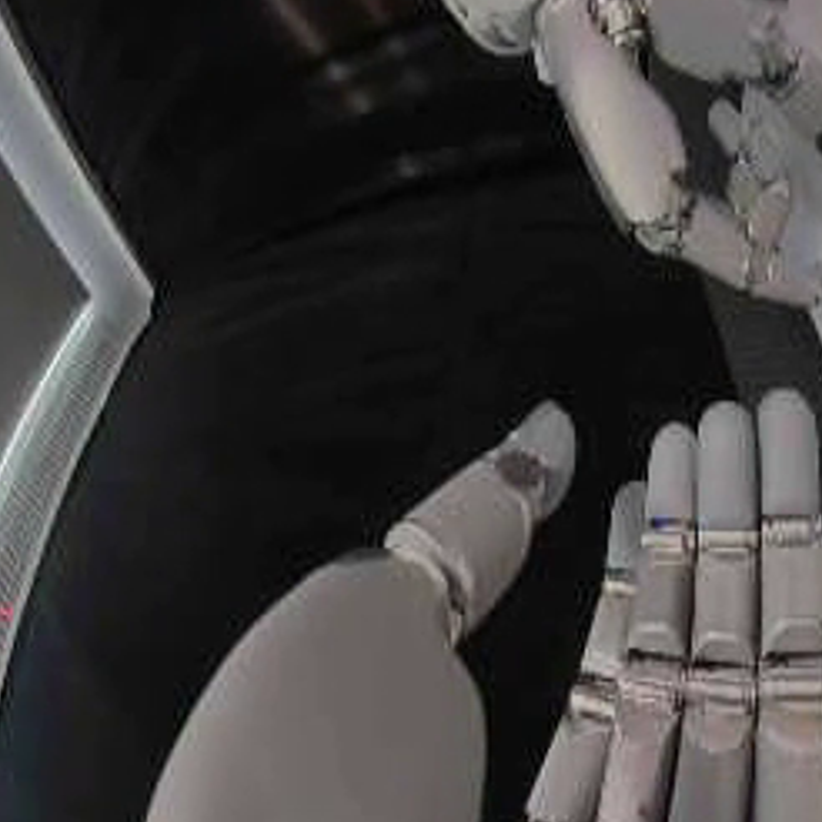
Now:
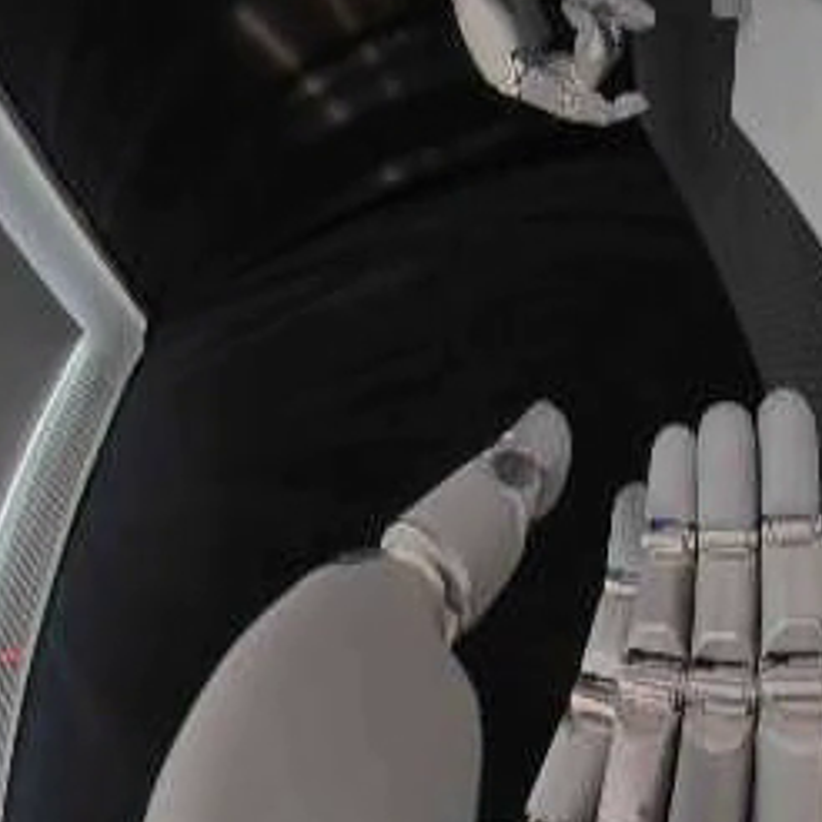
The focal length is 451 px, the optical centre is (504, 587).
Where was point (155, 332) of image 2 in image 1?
[162, 303]
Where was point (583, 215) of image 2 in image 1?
[590, 229]
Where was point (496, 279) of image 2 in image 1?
[502, 284]
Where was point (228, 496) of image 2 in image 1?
[228, 474]
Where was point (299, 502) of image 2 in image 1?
[297, 487]
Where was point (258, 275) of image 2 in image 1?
[268, 256]
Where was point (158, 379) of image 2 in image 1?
[162, 350]
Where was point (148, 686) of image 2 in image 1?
[140, 655]
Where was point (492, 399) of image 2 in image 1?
[494, 399]
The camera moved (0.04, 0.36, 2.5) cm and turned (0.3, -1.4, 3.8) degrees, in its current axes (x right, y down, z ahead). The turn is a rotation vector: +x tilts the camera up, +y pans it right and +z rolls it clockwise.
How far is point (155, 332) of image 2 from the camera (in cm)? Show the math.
Same point in image 1: (162, 303)
Lens distortion: too large to triangulate
Depth by eye ≈ 123.6 cm
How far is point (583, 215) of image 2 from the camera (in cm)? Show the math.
Same point in image 1: (590, 229)
Lens distortion: too large to triangulate
Depth by eye ≈ 84.4 cm
